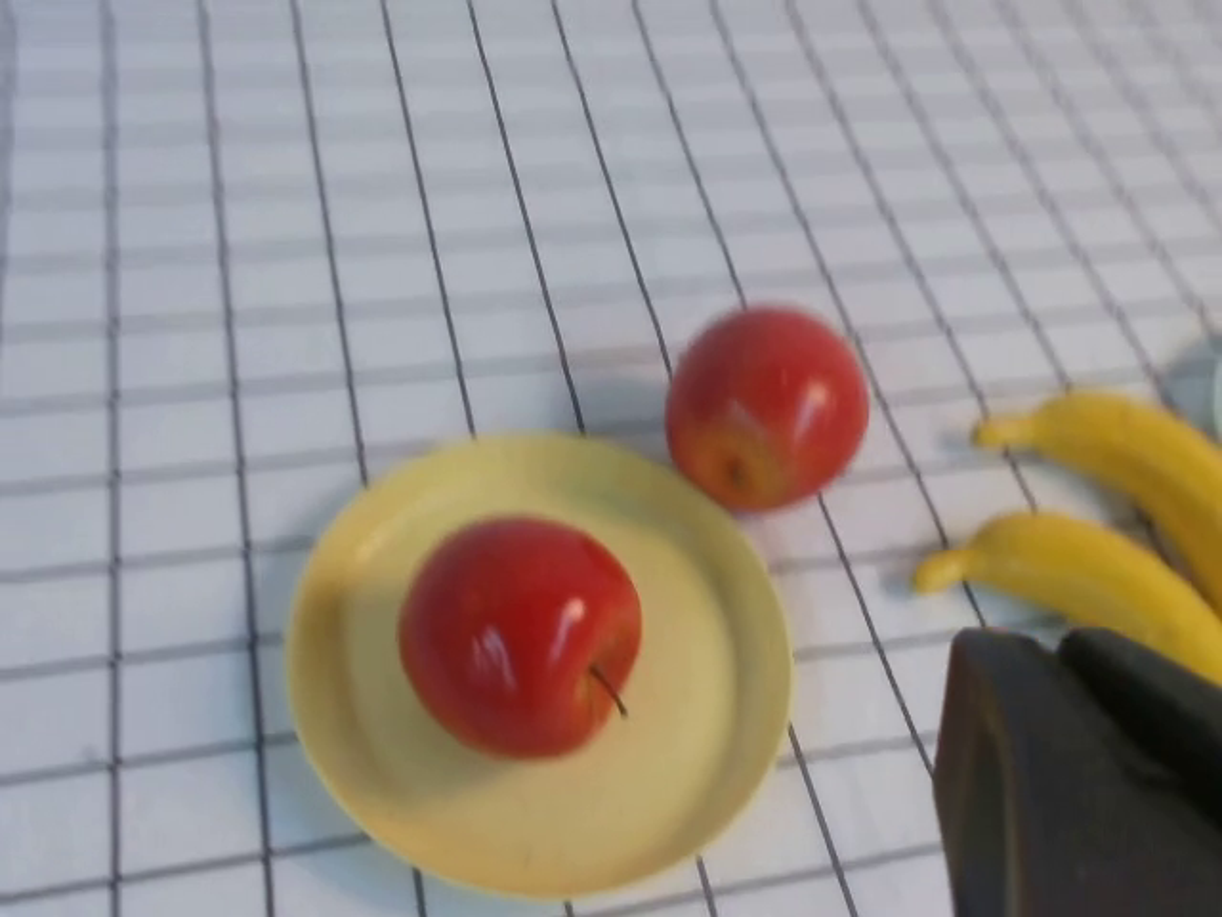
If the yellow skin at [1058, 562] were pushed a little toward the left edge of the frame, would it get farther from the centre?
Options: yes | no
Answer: no
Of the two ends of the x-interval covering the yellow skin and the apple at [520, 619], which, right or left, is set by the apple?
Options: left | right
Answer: left
